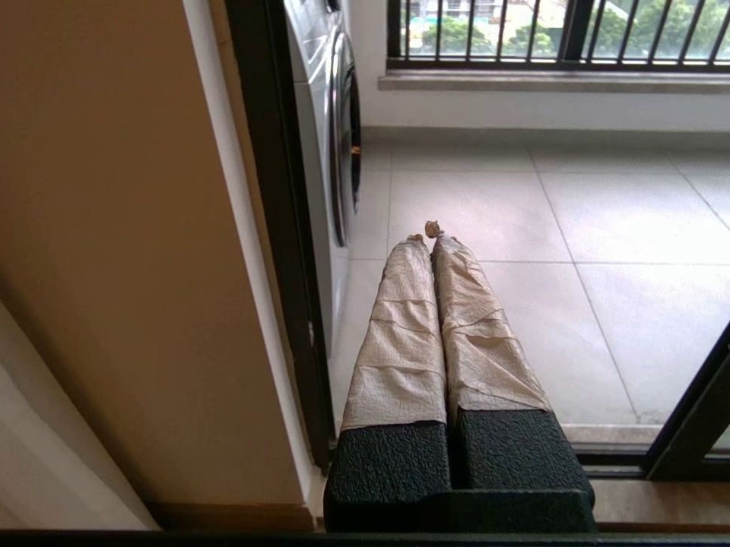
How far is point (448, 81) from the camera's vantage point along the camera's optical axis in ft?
6.18

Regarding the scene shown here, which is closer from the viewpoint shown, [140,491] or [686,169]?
[140,491]

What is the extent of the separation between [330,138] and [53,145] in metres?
0.55

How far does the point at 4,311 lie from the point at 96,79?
0.29 m

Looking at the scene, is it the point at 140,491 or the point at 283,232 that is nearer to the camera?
the point at 283,232

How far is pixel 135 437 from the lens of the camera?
787 mm

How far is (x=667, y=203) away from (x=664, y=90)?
554 millimetres

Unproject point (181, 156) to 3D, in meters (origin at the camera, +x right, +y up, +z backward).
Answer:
(-0.176, 0.112, -0.481)

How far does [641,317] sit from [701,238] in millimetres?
433

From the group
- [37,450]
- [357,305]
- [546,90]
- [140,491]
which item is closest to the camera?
[37,450]

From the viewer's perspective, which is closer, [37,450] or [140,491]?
[37,450]

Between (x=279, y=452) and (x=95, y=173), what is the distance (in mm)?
533

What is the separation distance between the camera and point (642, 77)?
6.128ft

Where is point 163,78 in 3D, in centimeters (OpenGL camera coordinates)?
(-17.4, 16.9, -43.3)

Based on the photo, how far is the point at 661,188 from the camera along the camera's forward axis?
1660 mm

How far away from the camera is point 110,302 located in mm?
601

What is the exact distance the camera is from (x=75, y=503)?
65.6 centimetres

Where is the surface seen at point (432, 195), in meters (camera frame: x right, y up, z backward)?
(0.233, 0.269, -1.699)

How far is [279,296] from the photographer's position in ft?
2.34

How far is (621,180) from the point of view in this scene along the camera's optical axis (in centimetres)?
170.6

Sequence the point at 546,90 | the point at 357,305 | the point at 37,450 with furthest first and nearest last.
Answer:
the point at 546,90 > the point at 357,305 > the point at 37,450

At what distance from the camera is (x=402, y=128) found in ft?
6.63

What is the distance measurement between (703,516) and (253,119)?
1.03m
